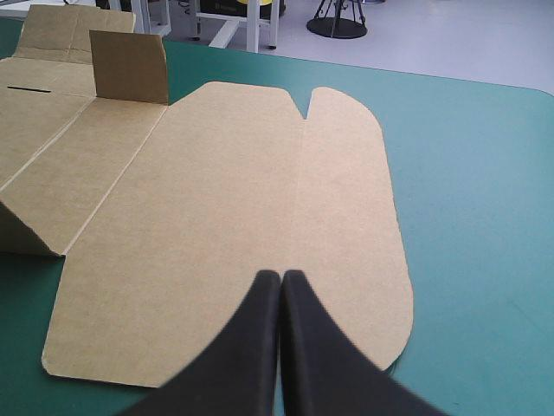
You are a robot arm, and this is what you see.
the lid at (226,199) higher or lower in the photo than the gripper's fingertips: higher
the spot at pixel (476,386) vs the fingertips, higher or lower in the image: lower
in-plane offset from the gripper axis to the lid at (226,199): 5.0 centimetres left, 8.4 centimetres down
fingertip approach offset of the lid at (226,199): 27.9 centimetres
